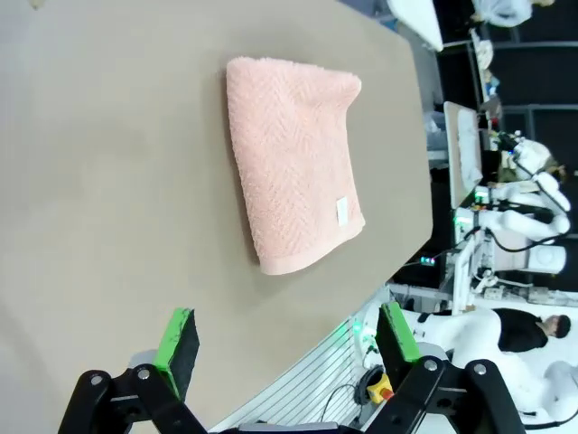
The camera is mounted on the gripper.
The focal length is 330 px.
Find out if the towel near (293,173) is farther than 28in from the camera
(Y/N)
N
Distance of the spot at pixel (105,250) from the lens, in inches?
approximately 10.3in
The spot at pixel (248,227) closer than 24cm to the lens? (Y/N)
N
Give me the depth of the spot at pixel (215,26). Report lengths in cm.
approximately 33.2cm
